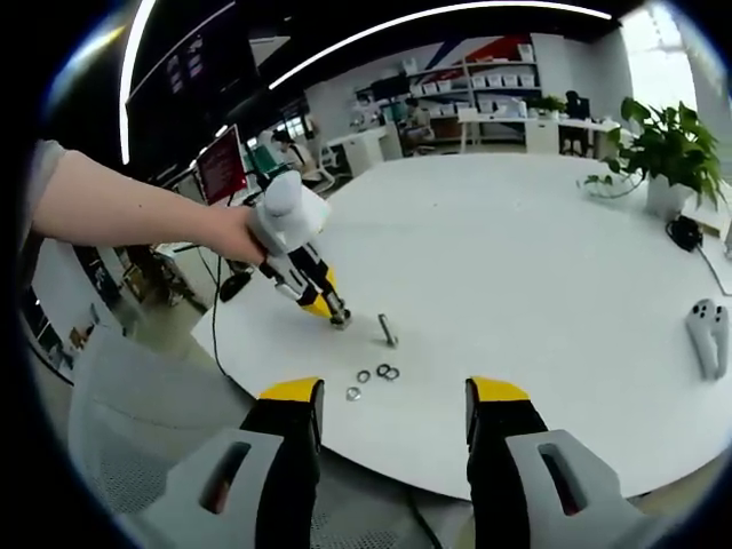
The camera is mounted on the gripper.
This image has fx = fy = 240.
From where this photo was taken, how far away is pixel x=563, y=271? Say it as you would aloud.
thirty-two centimetres
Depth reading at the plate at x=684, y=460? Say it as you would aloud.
no plate in view
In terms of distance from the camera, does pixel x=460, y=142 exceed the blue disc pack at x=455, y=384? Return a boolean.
can't see any blue disc pack
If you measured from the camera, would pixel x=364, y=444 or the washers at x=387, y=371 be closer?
pixel x=364, y=444
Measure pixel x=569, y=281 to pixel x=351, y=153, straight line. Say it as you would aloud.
three hundred sixty-one centimetres
